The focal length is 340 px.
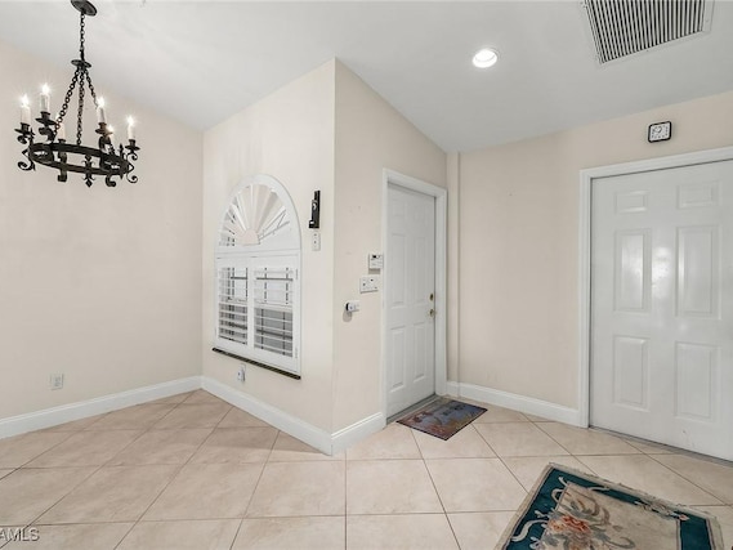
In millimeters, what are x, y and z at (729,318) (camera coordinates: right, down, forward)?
(2466, 298, 2376)

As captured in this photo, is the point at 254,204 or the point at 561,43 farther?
the point at 254,204

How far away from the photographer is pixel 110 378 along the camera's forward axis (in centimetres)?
322

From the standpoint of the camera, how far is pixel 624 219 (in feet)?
9.02

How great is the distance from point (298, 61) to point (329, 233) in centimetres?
129

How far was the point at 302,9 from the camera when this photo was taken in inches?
81.5

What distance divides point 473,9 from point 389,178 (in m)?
1.24

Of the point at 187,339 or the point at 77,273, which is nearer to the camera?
the point at 77,273

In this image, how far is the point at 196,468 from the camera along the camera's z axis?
230 cm

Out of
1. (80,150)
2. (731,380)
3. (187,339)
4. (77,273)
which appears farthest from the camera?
(187,339)

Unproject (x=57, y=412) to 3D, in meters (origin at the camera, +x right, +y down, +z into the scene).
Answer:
(-2.64, 1.18, 2.91)

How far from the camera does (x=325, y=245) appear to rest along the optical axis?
2525mm

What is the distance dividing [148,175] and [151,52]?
1197 millimetres

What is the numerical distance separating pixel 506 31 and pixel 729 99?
5.40 feet

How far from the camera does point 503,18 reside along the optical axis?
202 centimetres

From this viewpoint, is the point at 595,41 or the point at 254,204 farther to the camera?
the point at 254,204

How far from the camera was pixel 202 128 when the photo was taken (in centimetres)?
377

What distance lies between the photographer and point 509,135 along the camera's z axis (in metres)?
3.17

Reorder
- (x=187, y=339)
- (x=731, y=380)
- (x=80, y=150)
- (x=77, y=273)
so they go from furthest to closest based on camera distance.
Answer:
(x=187, y=339)
(x=77, y=273)
(x=731, y=380)
(x=80, y=150)

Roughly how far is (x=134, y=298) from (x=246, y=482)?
2.25 meters

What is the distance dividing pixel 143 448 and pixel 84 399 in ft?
3.42

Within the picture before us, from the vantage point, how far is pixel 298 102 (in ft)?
8.93

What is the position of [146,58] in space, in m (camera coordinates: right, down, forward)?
(-1.75, -1.72, 2.71)
